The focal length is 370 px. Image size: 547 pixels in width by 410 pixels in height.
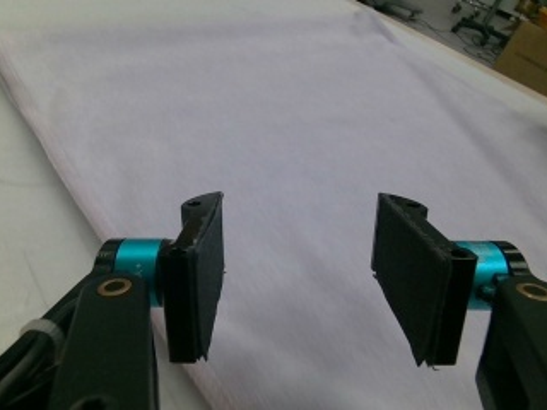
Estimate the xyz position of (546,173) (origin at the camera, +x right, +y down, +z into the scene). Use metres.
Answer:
(0.202, -0.023, 0.278)

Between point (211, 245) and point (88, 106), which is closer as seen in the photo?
point (211, 245)

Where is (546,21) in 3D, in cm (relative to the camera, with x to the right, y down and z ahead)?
(159.4, -107.6, 219.7)

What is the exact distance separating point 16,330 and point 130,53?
210mm

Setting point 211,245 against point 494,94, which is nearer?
point 211,245

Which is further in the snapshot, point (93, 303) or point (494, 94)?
point (494, 94)

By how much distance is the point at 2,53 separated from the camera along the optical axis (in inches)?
8.82

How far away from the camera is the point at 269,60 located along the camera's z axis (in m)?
0.309

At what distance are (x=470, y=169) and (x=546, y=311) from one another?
0.216 meters

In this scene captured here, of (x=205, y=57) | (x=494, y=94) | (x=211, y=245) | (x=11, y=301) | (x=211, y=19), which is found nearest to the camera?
(x=211, y=245)

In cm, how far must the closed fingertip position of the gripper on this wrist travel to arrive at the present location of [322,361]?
5.2

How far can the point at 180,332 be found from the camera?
7.3 cm

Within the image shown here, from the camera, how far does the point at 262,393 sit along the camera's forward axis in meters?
0.119

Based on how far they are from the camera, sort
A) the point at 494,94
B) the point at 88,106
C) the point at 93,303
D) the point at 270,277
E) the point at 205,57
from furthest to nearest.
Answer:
1. the point at 494,94
2. the point at 205,57
3. the point at 88,106
4. the point at 270,277
5. the point at 93,303

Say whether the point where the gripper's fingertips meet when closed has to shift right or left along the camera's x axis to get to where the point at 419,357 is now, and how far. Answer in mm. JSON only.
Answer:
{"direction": "right", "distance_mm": 24}

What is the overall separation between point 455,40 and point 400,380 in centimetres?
341.4

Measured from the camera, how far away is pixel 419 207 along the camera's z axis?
96 millimetres

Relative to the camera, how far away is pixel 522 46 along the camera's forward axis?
7.639ft

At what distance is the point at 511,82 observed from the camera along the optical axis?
0.424 m

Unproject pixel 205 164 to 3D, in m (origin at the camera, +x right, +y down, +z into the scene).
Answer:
(-0.035, -0.021, 0.193)

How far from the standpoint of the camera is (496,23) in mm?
3258

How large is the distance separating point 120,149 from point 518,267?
173 millimetres

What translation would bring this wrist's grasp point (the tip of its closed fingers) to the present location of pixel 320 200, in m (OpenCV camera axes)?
(0.018, -0.010, 0.081)

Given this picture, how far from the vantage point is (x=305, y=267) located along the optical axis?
0.527ft

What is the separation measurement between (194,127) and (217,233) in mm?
137

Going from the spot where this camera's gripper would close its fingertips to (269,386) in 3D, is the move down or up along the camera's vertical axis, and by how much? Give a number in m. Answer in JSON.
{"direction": "down", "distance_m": 0.052}

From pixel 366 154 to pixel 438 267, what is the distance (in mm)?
172
